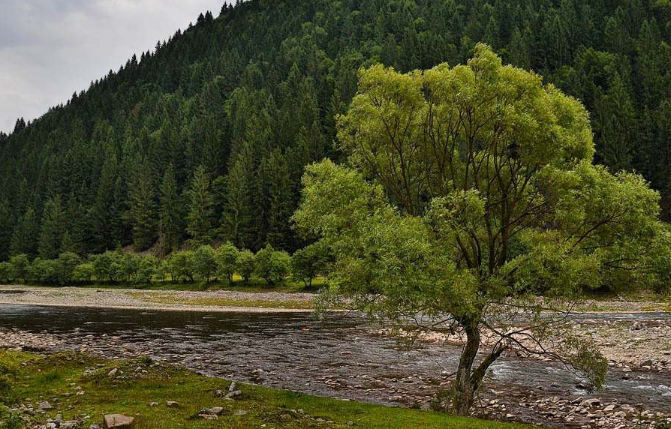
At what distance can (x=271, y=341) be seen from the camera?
3695 cm

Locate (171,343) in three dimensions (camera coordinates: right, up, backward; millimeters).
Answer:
(-12259, -9767, -36170)

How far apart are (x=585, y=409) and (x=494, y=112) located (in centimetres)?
1251

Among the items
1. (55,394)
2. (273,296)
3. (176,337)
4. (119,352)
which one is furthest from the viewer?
(273,296)

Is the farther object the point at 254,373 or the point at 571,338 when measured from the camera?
the point at 254,373

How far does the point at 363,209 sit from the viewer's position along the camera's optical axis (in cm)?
1783

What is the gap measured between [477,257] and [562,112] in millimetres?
6292

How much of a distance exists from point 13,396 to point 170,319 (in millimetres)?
37567

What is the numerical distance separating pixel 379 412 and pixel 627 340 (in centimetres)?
2592

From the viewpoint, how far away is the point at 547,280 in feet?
51.1

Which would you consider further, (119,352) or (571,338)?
(119,352)

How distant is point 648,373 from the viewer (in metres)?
24.5

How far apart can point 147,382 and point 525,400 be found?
651 inches

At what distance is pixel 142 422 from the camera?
47.5ft

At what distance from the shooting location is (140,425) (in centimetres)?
1416

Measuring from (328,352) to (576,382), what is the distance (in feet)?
50.6

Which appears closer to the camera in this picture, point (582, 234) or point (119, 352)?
point (582, 234)

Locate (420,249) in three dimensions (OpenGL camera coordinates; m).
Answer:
(2.76, -1.12, -15.04)

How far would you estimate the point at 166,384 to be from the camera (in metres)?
20.4

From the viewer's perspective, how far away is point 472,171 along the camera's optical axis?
19801 mm

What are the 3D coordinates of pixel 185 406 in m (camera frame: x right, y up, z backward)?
(-5.30, -6.81, -16.97)

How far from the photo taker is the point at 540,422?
17.3m

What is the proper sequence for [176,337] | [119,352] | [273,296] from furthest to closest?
1. [273,296]
2. [176,337]
3. [119,352]
